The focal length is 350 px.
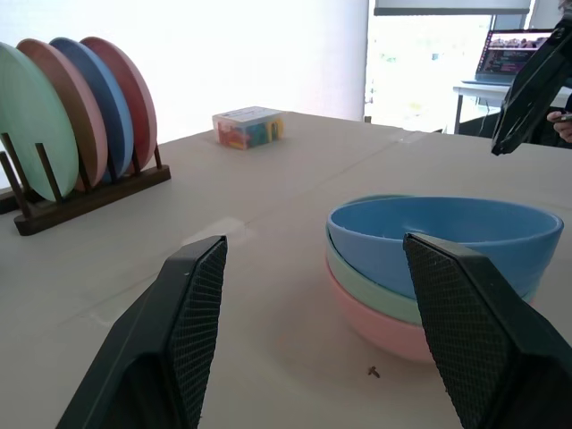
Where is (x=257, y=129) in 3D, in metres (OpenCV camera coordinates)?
(-0.056, -0.176, 0.702)

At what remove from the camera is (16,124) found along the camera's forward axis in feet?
1.474

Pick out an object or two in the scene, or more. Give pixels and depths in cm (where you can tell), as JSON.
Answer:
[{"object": "pink bowl", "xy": [381, 332], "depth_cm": 21.2}, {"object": "green bowl", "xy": [381, 300], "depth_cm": 19.9}, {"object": "blue bowl", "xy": [438, 234]}]

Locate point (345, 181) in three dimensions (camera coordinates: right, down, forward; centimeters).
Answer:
(8.7, -5.2, 51.8)

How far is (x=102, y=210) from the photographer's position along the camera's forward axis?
482 mm

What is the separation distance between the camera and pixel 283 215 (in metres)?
0.433

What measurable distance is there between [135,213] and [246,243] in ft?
0.603

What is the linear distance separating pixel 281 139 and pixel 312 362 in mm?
560

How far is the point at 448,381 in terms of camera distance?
0.076 meters

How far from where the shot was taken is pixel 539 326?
60 millimetres

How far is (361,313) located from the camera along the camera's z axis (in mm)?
215

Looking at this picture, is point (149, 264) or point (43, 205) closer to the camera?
point (149, 264)

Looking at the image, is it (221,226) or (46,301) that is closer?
(46,301)

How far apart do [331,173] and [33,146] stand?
0.406m

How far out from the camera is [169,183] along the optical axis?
21.90 inches

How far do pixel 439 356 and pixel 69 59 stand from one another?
0.540 meters

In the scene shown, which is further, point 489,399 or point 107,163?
point 107,163

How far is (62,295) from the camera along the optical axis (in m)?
0.323
